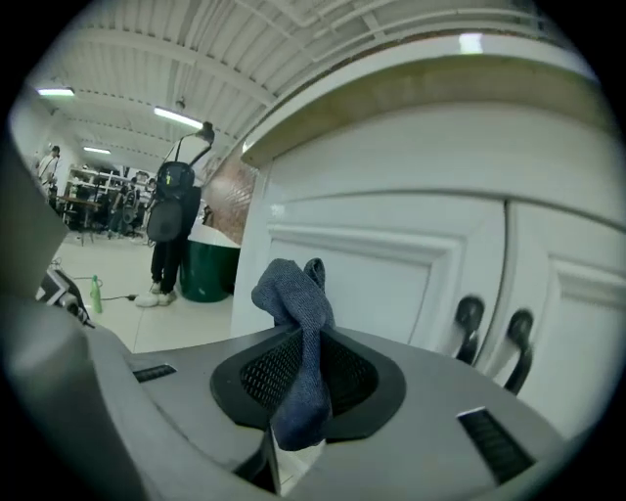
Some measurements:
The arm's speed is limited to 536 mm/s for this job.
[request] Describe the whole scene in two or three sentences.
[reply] A wide fisheye view shows a grey gripper with a bunched dark blue-grey cloth, in front of white cabinet doors with dark handles. To the left is a bright room with a pale floor, a large green bin and a person in dark clothing standing beside it. More equipment and another person are in the background under ceiling lights.
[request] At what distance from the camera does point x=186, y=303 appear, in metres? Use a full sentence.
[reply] In camera coordinates, point x=186, y=303 has a depth of 0.938 meters.
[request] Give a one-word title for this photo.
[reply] Workshop
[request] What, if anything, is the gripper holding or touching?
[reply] The gripper is holding a crumpled dark blue-grey cloth.
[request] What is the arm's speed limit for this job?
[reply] 536 mm/s
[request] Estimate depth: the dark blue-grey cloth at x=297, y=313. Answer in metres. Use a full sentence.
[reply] From the viewpoint of this photo, the dark blue-grey cloth at x=297, y=313 is 0.101 meters away.
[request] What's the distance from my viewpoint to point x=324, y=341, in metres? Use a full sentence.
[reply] Point x=324, y=341 sits 0.091 meters from the camera.
